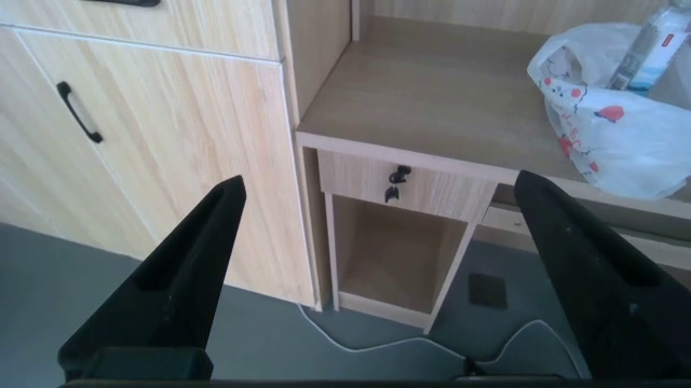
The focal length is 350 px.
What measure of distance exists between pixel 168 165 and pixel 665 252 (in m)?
0.815

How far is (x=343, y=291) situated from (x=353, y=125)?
0.520m

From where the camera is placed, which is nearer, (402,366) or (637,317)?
(637,317)

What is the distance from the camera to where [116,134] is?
0.609m

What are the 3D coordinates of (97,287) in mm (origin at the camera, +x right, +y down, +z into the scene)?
(-725, 250, 1027)

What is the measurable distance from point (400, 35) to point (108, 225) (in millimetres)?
825

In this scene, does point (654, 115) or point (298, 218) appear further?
point (298, 218)

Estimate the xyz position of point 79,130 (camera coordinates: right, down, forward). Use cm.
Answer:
(-48.0, -12.9, 63.1)

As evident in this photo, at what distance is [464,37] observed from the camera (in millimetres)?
693

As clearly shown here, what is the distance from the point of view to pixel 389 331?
0.952 metres

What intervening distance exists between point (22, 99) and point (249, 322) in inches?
27.24

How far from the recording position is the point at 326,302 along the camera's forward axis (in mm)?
954

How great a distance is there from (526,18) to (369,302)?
2.379 ft

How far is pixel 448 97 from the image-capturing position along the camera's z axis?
570 millimetres

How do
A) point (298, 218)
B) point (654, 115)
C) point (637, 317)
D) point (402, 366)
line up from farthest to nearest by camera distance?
1. point (402, 366)
2. point (298, 218)
3. point (654, 115)
4. point (637, 317)

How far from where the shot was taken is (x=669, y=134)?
407 millimetres

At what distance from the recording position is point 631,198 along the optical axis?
1.481 feet

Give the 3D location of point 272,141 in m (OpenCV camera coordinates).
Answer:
(-0.111, -0.092, 0.538)

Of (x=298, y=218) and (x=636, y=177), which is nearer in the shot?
(x=636, y=177)

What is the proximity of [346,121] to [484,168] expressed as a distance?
0.209 m

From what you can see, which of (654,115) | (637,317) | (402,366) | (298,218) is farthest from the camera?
(402,366)

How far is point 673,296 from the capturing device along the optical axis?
0.076 m

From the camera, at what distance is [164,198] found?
717 mm
